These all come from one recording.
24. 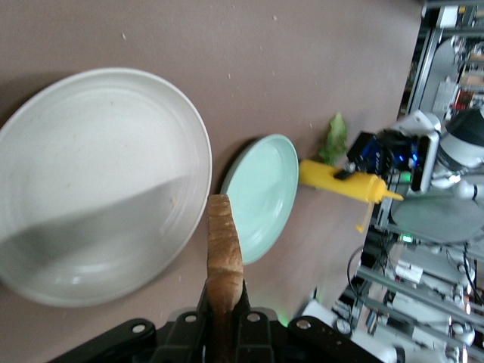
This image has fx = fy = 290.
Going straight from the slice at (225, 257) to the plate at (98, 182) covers 14.9 cm.
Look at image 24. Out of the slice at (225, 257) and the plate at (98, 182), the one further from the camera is the plate.
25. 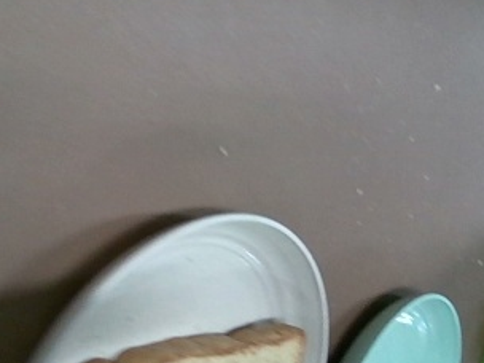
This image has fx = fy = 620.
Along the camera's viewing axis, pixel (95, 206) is 24.8 cm out.
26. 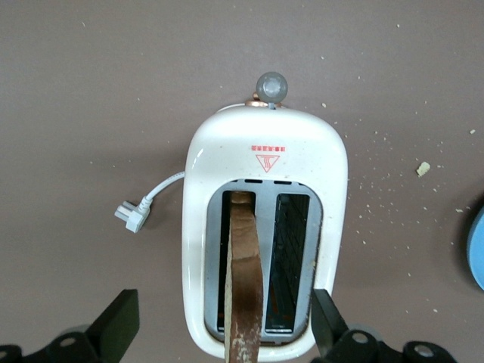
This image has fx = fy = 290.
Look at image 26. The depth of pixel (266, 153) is 21.0 cm.
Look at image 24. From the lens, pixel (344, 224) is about 97.6 cm away.
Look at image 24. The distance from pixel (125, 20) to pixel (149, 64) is 3.8 cm.
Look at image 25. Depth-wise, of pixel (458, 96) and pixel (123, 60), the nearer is pixel (123, 60).
